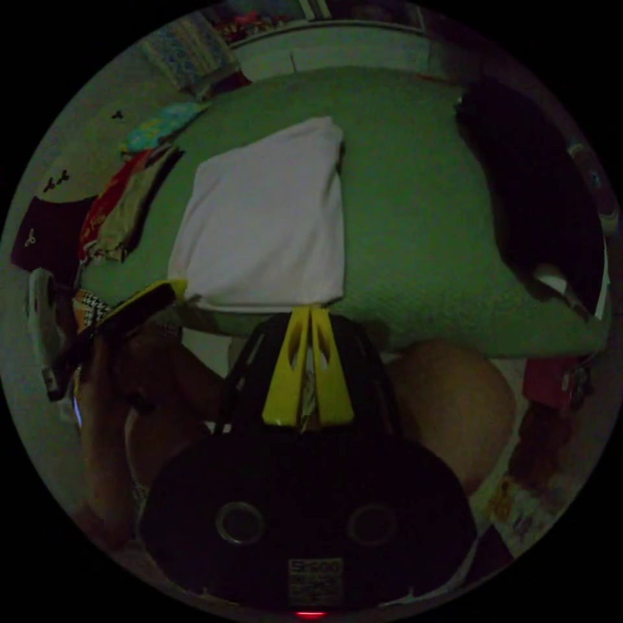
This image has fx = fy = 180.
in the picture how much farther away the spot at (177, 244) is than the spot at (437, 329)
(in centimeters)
Close to 7.1 cm.

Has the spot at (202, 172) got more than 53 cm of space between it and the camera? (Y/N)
N

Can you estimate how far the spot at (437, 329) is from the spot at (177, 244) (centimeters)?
Close to 40.5 cm.

